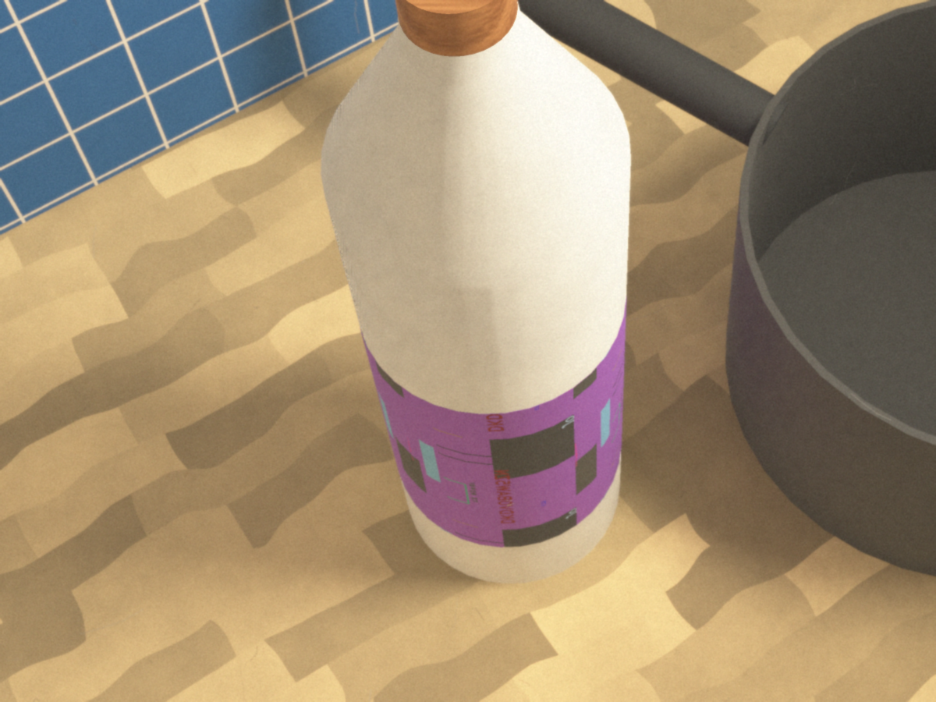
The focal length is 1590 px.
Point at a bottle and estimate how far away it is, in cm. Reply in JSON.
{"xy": [489, 280], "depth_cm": 42.9}
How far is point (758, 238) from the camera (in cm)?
67.1
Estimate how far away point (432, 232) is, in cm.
42.2
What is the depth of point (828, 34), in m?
0.752
